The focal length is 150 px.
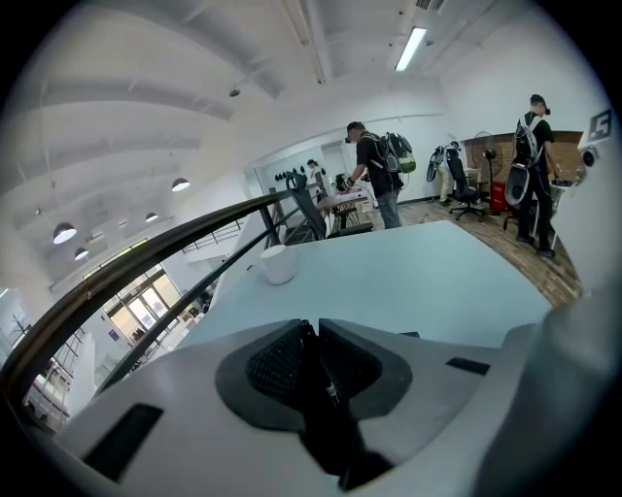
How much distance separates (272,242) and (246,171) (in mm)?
5289

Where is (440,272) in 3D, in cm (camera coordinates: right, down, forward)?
(30.5, 5.6, 27.7)

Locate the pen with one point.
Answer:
(330, 386)

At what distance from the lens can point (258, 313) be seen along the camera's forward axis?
346 millimetres

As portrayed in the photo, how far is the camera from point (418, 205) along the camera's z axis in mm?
3143

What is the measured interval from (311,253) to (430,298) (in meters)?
0.423

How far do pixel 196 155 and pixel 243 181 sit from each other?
2225mm

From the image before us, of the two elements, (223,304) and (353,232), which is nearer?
(223,304)

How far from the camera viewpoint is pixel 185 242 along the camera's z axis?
449 mm

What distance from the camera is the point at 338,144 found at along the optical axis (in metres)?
4.907

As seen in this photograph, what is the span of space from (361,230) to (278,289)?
0.867 m

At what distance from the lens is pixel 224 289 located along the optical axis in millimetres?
2104

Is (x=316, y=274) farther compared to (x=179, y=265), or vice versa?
(x=179, y=265)

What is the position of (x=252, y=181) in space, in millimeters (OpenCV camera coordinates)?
(-2282, -2650, 5264)

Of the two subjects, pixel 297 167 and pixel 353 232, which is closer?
pixel 353 232

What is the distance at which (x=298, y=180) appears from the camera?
1130mm

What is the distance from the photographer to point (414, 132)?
2.654 m

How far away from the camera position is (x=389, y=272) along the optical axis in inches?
13.57
